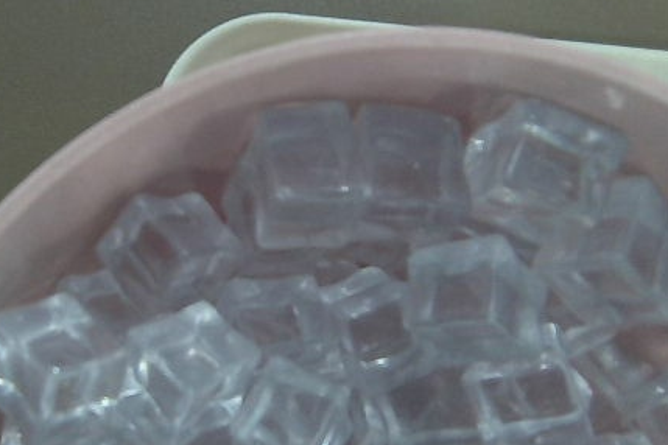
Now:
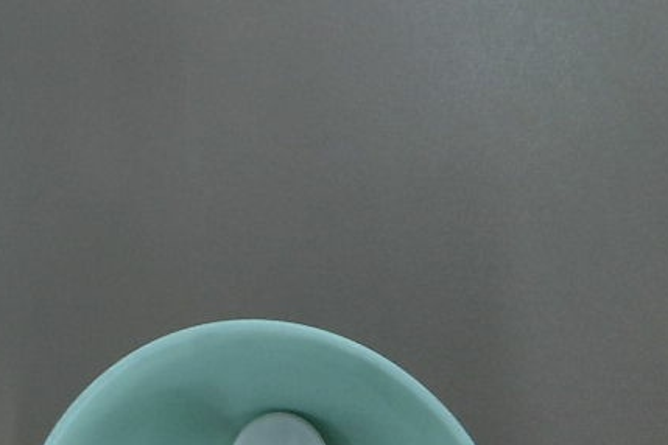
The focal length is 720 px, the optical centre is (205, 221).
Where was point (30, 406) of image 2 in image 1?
out of view
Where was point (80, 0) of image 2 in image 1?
out of view
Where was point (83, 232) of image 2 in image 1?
out of view
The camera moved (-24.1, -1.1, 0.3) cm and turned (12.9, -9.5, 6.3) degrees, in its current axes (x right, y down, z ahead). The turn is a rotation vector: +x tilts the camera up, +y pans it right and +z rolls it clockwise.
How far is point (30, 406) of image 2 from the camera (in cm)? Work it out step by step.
In image 1: out of view, so can't triangulate
Depth by eye ≈ 26.7 cm
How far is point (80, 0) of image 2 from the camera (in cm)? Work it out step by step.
In image 1: out of view, so can't triangulate
Depth by eye ≈ 30.3 cm
